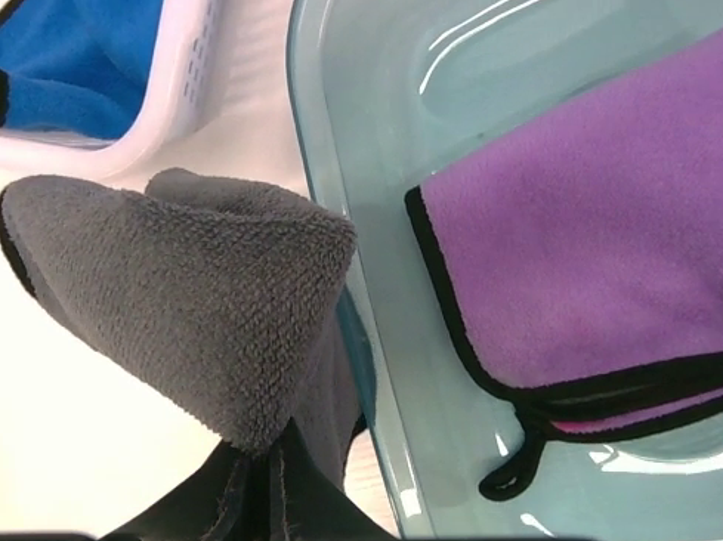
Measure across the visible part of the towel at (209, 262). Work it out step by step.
Physical size ≈ 5.2 cm
Endpoints: (149, 384), (250, 181)
Size in pixels = √((250 - 149)² + (384 - 181)²) = 227 px
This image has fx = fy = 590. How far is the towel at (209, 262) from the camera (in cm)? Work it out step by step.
Depth = focal length × physical size / size in pixels = 590 × 5.2 / 227 = 13.5 cm
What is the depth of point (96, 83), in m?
0.306
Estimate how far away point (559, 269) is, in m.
0.256
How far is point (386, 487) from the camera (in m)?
0.326
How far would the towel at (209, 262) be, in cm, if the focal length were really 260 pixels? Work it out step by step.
Depth = focal length × physical size / size in pixels = 260 × 5.2 / 227 = 6.0 cm
